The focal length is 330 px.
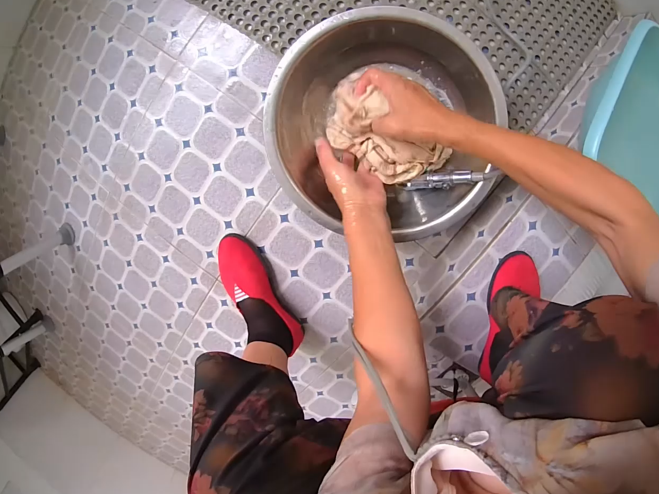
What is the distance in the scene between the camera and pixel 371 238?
38.7cm

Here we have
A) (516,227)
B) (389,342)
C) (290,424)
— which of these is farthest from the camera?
(516,227)

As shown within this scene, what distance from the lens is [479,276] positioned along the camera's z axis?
462mm

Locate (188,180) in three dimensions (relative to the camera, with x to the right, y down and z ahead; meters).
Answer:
(-0.256, -0.118, 0.544)

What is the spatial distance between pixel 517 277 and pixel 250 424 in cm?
42.4

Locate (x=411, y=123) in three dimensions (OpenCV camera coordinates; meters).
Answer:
(0.092, -0.141, 0.346)

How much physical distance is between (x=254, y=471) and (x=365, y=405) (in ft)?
0.474

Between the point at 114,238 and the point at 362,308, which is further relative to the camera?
the point at 114,238

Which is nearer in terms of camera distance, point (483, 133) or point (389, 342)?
point (483, 133)

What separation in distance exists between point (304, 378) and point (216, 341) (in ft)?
0.692

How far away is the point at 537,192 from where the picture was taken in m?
0.284

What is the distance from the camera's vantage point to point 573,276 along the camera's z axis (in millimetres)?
454

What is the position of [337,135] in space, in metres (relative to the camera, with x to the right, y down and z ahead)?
(0.011, -0.170, 0.479)

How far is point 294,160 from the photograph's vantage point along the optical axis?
18.42 inches

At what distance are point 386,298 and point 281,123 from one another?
0.270 m

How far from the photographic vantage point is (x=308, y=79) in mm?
418

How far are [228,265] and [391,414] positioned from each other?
1.294 ft

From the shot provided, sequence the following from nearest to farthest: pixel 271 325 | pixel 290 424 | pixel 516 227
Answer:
pixel 290 424 → pixel 516 227 → pixel 271 325

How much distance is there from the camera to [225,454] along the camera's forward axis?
0.751 feet

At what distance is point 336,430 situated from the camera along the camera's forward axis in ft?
1.002

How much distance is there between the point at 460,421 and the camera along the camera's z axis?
0.713ft

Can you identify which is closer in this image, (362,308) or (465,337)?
(362,308)

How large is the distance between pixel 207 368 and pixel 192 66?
1.554ft
